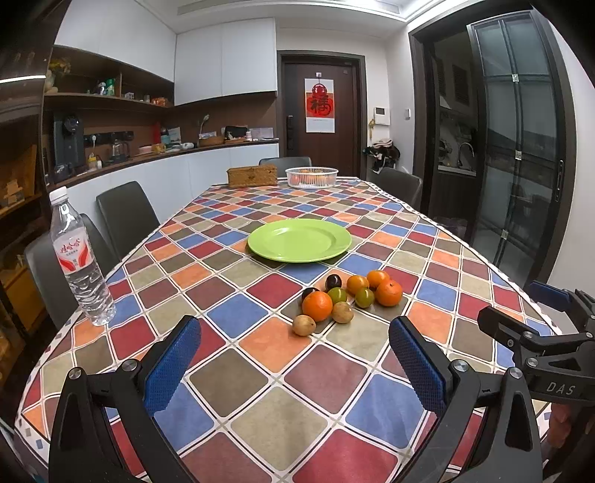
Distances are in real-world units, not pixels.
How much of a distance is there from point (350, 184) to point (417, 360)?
1.162m

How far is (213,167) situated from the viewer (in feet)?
6.675

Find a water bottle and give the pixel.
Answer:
(80,260)

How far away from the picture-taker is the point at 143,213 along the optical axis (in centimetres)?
106.8

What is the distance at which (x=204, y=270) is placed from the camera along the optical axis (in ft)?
1.374

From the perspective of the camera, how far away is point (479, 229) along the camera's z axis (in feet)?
4.019

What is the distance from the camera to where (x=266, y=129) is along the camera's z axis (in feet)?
6.950

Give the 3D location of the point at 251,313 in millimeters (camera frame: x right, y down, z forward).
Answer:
(-62, 86, 314)

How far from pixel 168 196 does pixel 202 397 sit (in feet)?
5.840

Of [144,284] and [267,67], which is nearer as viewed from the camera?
[144,284]

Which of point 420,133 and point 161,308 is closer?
point 161,308

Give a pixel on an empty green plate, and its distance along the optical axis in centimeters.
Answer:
(299, 239), 52.0 centimeters

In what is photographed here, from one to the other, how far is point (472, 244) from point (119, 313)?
1.902 meters

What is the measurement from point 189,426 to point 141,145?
2.371 m

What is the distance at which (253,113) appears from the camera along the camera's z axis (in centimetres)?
205.2

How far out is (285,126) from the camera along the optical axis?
2.289 meters

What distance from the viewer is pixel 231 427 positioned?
0.164m

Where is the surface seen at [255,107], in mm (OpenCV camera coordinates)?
(-412, -1518, 2029)

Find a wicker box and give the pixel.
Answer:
(252, 175)

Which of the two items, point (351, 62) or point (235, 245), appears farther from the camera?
point (351, 62)
